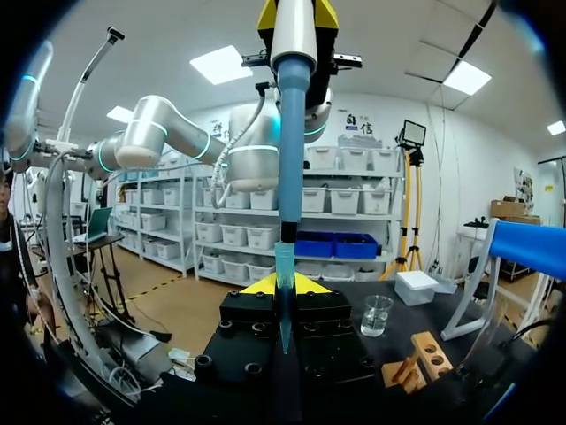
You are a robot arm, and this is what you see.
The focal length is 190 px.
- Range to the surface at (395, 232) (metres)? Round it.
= 2.0
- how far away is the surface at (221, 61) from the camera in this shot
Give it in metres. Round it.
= 1.5
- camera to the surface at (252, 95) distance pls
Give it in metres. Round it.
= 2.4
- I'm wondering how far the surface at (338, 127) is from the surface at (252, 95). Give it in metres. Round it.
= 1.4
